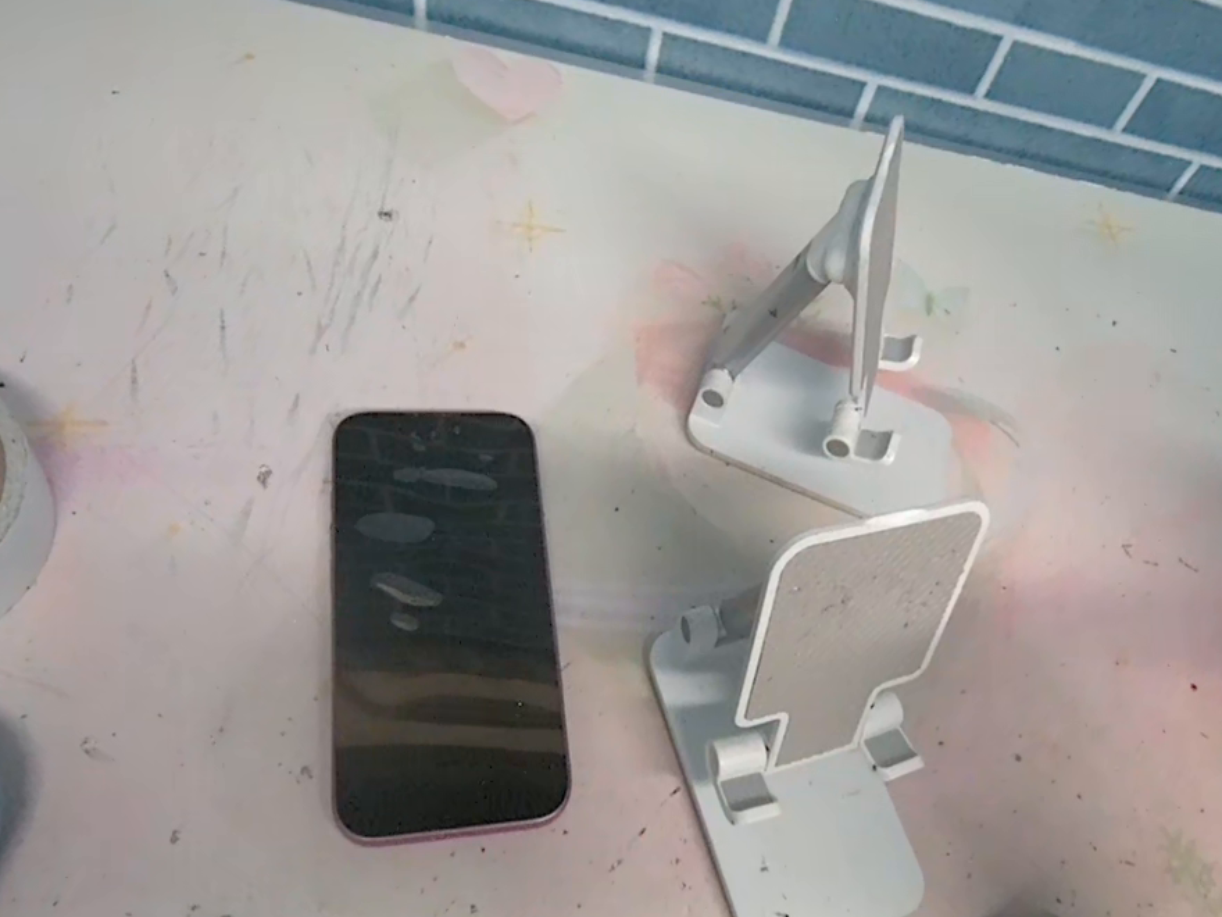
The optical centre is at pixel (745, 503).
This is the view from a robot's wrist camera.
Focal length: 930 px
Question: in camera coordinates (x right, y up, z backward), what is the position of the dark phone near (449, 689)? use inches.
Answer: (-3.4, -1.2, -12.0)

